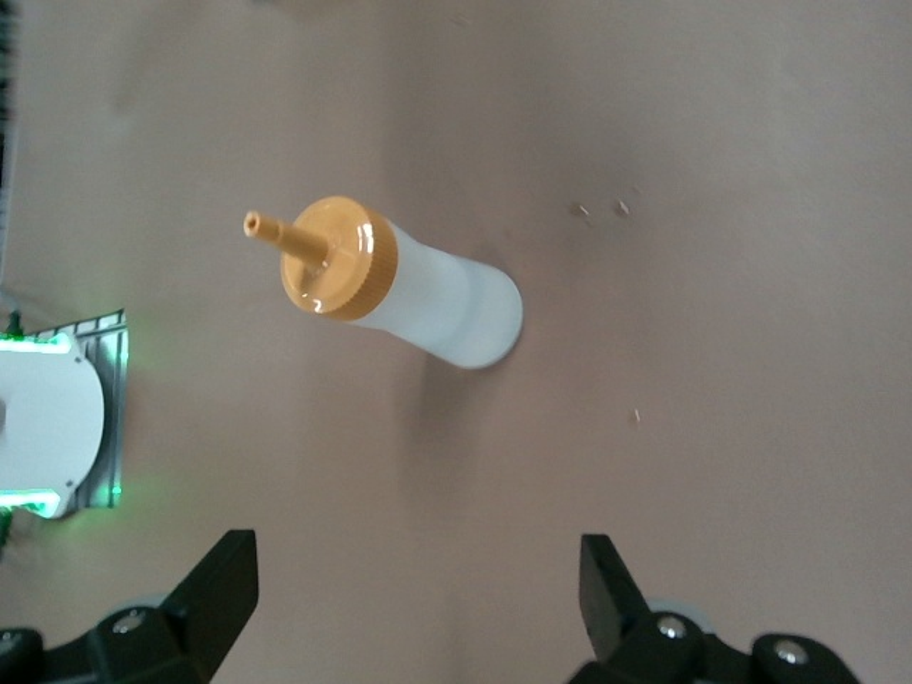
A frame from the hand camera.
If the gripper were to line up with the bottle at (352,270), would it shift left or right? Left.
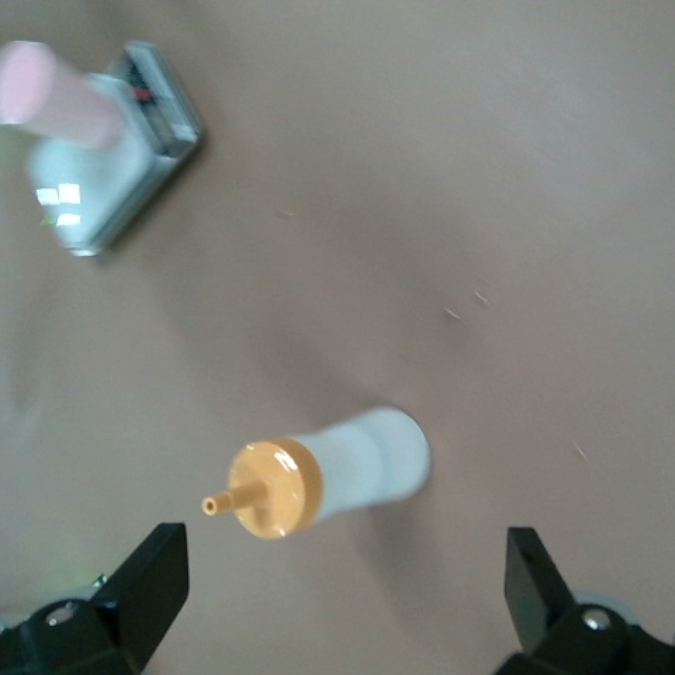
If the gripper were to line up with the bottle at (291,481), would it shift left or right? Left.
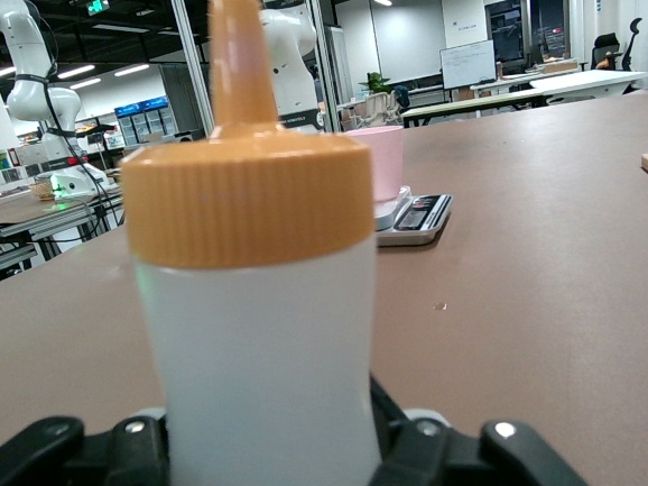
If the gripper were to line up with the pink cup at (385,139), would it shift left or right? Right.
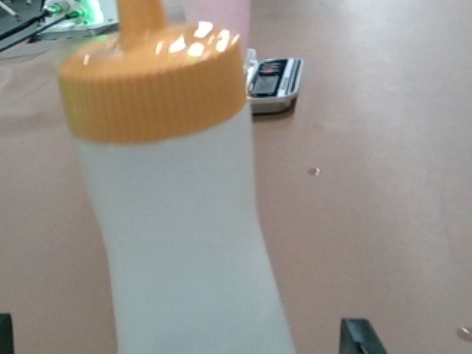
If the gripper were to line up with the pink cup at (222,2), would it shift left or right? Right.
